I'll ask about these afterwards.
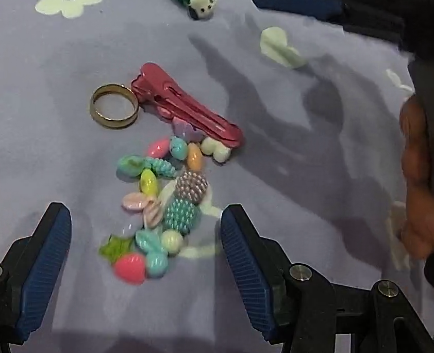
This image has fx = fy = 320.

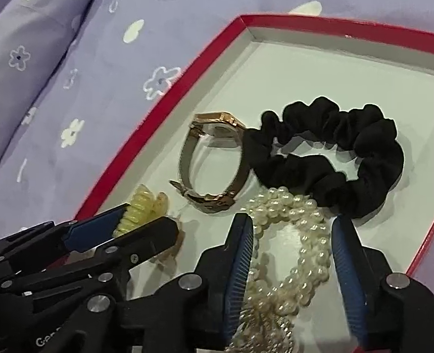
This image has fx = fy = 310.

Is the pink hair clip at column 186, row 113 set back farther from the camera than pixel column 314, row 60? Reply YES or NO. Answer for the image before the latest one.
NO
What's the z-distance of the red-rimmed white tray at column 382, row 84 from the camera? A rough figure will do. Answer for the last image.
6 inches
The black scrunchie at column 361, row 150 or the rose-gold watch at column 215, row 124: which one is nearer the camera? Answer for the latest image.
the black scrunchie
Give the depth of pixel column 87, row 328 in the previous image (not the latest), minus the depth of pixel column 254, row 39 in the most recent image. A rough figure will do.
-6 inches
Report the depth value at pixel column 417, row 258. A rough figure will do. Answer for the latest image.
4 inches
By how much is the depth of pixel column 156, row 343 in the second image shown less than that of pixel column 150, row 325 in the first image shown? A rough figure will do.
2 inches
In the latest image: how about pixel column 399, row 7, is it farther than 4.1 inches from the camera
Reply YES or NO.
YES
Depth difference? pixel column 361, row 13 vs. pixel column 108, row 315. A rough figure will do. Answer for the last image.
4 inches
